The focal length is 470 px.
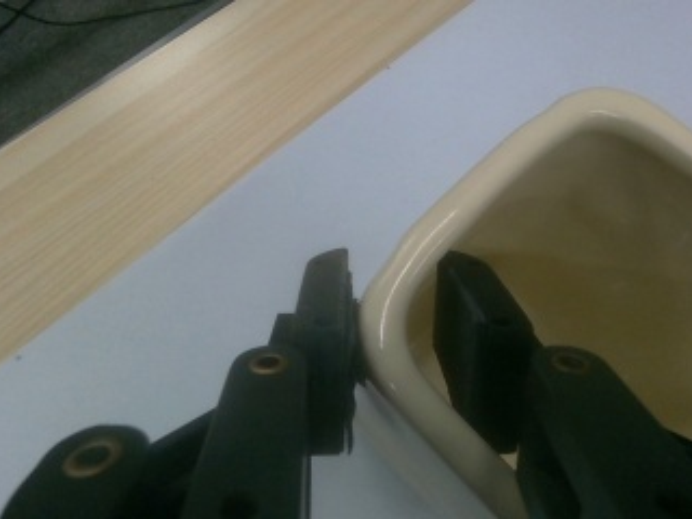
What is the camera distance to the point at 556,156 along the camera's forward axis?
0.09 m

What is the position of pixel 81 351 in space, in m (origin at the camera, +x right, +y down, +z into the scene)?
(-0.098, 0.034, 0.173)

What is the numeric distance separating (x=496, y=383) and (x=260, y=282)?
12.6cm

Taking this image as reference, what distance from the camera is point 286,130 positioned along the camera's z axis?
0.785 feet

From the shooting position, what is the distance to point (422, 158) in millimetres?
213

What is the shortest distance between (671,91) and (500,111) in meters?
0.09

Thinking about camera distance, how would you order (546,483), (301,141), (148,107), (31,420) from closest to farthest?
(546,483) < (31,420) < (301,141) < (148,107)

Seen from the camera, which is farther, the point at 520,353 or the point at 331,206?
the point at 331,206

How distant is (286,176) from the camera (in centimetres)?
20.5

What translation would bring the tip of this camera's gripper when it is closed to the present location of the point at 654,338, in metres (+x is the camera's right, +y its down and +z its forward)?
(0.065, 0.012, 0.000)

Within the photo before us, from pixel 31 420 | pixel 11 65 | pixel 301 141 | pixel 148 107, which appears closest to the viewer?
pixel 31 420

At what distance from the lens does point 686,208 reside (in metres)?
0.09

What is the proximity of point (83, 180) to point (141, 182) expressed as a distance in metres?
0.03

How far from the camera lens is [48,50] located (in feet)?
3.39

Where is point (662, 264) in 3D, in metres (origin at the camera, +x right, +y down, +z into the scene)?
(0.066, 0.001, 0.096)

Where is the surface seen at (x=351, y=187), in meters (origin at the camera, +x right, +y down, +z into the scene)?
(0.002, -0.032, 0.206)

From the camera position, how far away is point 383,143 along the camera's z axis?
21.4 cm

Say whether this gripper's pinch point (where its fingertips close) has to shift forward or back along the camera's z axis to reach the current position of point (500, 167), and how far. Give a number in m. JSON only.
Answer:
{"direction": "back", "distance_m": 0.038}

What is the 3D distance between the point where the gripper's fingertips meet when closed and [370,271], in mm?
79

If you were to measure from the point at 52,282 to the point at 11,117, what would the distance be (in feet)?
3.28

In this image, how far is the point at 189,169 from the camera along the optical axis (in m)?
0.23

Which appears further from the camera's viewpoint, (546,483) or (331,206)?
(331,206)

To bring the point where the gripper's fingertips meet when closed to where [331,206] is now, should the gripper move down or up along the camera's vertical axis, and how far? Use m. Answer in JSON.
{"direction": "up", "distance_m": 0.030}

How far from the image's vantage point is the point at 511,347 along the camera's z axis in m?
0.07

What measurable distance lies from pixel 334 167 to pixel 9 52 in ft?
3.81

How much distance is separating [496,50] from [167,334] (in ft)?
0.68

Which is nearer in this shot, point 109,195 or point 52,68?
point 109,195
